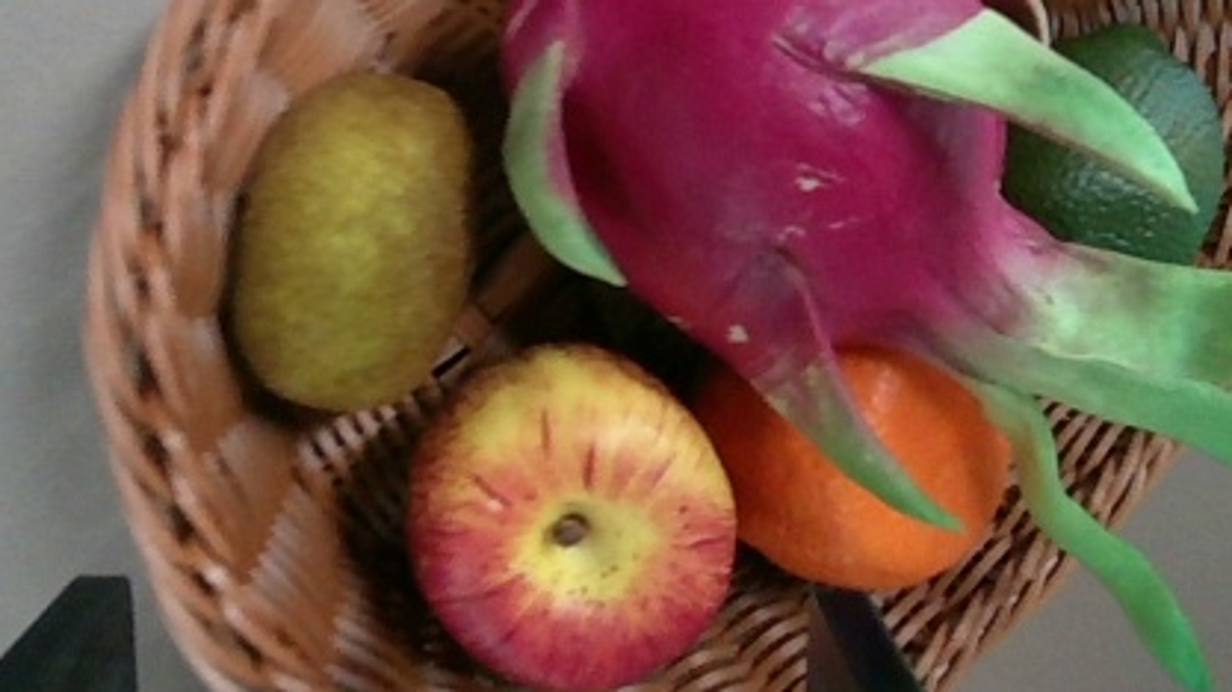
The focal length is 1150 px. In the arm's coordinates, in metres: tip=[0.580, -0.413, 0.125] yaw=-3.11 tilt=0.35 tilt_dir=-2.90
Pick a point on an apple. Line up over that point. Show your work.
Apple: pixel (574, 516)
Going straight down, the gripper lands at: (338, 479)
Offset right in the picture ≈ 0.039 m
Offset up in the picture ≈ 0.001 m
Picture right, in the arm's axes = (cos(yaw), sin(yaw)) = (cos(-3.11), sin(-3.11)) = (-1.000, -0.032)
Picture up, in the arm's axes = (-sin(yaw), cos(yaw)) = (0.032, -1.000)
Move = offset right * picture right + offset up * picture up = 0.039 * (-1.000, -0.032) + 0.001 * (0.032, -1.000) = (-0.039, -0.002) m
Target = tip + move = (0.580, -0.413) + (-0.039, -0.002) = (0.541, -0.415) m
Distance to move = sqrt((-0.039)^2 + (-0.002)^2) = 0.039 m
Lined up before moving (within 0.02 m)? 0.039 >= 0.02, so no
